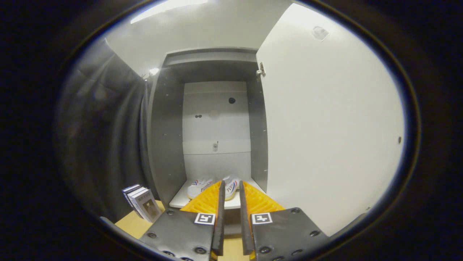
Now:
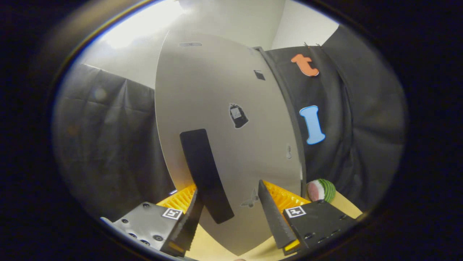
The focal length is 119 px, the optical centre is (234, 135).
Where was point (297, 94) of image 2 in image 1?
hidden
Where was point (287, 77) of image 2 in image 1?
hidden
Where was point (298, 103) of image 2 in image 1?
hidden
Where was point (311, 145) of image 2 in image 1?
hidden
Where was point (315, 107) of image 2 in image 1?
hidden
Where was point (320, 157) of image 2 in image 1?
hidden
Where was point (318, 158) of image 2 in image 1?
hidden
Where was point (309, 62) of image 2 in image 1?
hidden
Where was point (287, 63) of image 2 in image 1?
hidden
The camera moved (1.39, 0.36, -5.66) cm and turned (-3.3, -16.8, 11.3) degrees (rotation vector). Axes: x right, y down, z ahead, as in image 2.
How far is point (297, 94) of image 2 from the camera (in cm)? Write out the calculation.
Same point in image 1: hidden, so can't triangulate
Estimated depth: about 73.6 cm
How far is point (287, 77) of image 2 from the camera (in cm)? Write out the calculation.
Same point in image 1: hidden, so can't triangulate
Estimated depth: about 74.2 cm
